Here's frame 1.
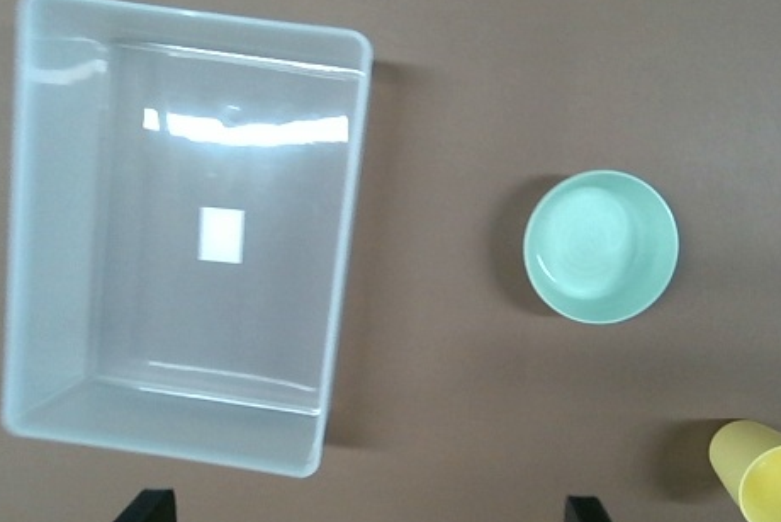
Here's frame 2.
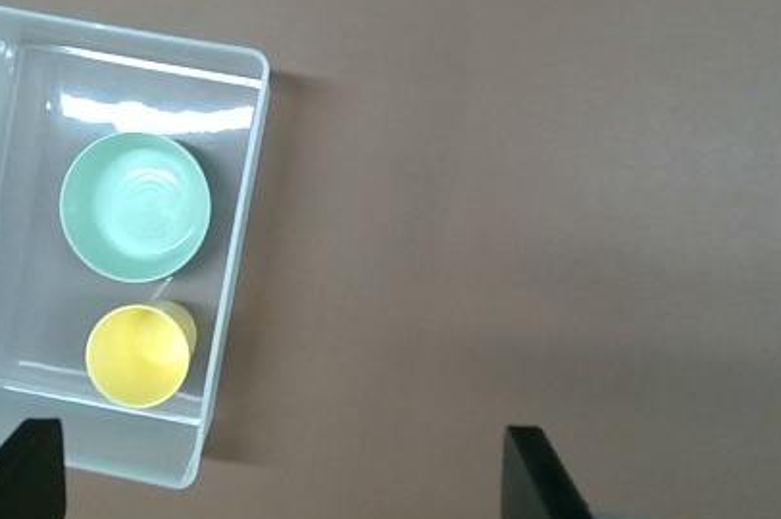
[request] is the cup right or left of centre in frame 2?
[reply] left
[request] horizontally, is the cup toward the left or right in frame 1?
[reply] right
